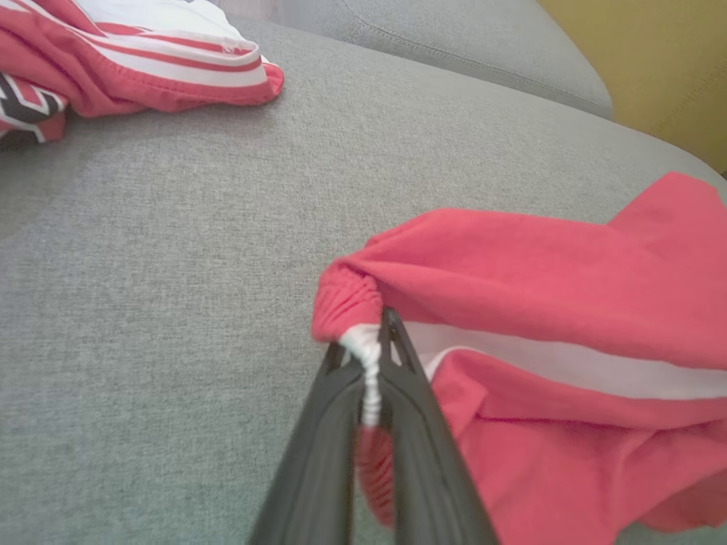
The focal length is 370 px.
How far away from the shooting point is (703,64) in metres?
0.597

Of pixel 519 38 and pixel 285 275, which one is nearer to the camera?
pixel 285 275

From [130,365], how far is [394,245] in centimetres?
10.2

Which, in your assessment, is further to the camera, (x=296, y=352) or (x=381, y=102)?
(x=381, y=102)

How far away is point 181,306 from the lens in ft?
0.479

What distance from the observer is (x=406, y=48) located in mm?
513

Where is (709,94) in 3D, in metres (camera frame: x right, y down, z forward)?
(0.596, -0.309, 0.610)

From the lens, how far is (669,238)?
16.4 cm

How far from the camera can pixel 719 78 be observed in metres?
0.591

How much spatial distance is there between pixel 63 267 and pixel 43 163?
0.185 feet

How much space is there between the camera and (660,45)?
25.67 inches

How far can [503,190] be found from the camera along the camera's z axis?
10.27 inches

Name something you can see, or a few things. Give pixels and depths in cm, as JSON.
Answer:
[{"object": "red garment", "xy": [565, 273], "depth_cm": 13.1}]

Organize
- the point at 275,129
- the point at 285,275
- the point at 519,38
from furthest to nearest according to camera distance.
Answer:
1. the point at 519,38
2. the point at 275,129
3. the point at 285,275

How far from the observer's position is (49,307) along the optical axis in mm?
131

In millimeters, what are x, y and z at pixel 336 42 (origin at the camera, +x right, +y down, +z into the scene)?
(-24, -208, 340)

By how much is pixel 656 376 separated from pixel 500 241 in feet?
0.223

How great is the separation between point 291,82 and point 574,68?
0.620 meters
